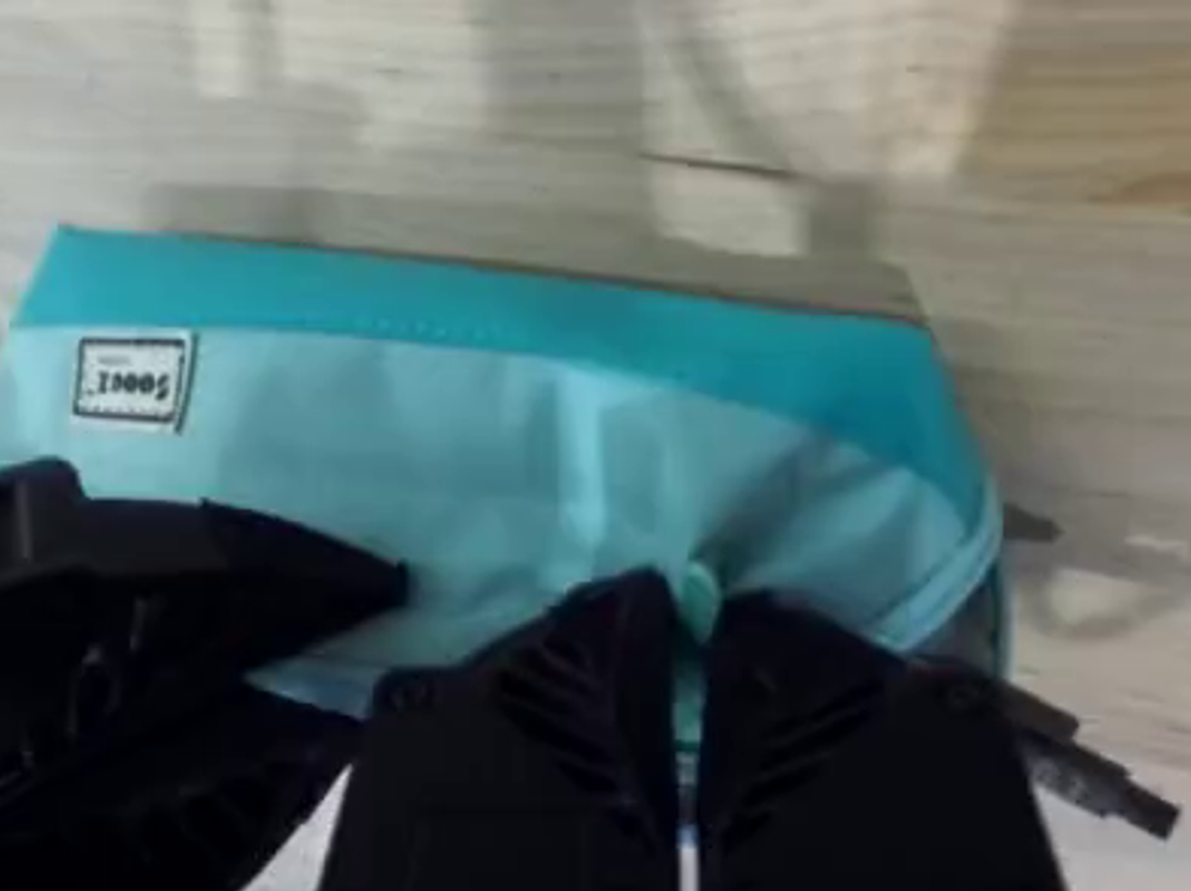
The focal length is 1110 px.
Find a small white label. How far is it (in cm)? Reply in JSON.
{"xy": [134, 368], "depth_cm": 21.4}
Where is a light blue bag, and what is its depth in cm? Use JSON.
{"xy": [531, 428], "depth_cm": 21.2}
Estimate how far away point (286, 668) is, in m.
0.196
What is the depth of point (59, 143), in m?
0.260
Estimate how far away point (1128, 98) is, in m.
0.183
